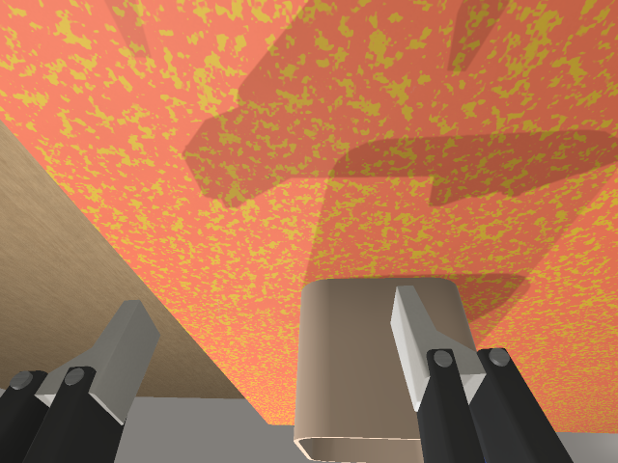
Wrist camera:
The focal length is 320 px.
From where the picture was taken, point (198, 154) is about 13.4 cm away.
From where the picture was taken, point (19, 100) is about 11.7 cm away.
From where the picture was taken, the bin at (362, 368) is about 16.9 cm away.
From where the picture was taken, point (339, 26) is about 9.6 cm away.
